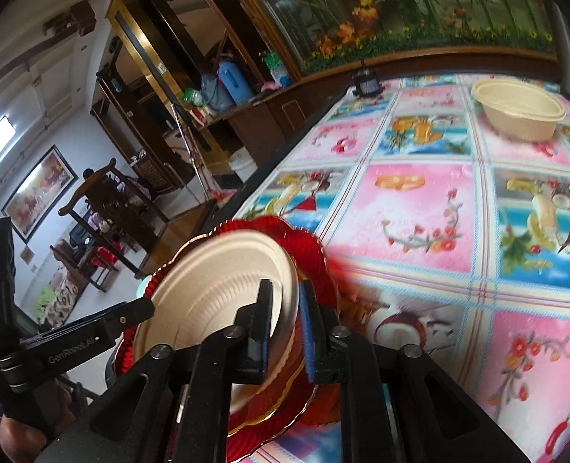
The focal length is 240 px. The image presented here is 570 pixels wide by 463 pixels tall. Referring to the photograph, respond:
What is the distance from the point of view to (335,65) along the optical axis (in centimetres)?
104.9

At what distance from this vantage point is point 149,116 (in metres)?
2.987

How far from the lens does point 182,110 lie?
1.773 meters

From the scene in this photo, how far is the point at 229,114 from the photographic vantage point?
1475 mm

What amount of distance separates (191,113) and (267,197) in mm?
1849

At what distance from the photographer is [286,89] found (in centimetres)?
121.2

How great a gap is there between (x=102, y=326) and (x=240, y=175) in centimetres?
195.3

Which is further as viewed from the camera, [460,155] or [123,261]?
[123,261]

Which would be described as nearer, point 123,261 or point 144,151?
point 123,261

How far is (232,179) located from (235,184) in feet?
0.203

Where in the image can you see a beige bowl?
(517, 110)

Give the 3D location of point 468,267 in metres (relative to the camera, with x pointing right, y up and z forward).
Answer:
(0.123, -0.024, 0.123)

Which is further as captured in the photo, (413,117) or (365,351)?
(413,117)

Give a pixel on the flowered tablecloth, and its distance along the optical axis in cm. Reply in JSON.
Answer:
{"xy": [421, 218], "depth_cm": 17.1}

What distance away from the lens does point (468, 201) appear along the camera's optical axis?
0.154 m

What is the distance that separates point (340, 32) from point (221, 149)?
4.663 feet

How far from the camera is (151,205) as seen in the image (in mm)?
1167

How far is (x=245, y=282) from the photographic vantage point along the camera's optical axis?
18.5cm

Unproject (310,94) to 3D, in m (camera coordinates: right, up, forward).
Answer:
(0.154, 0.823, 1.249)
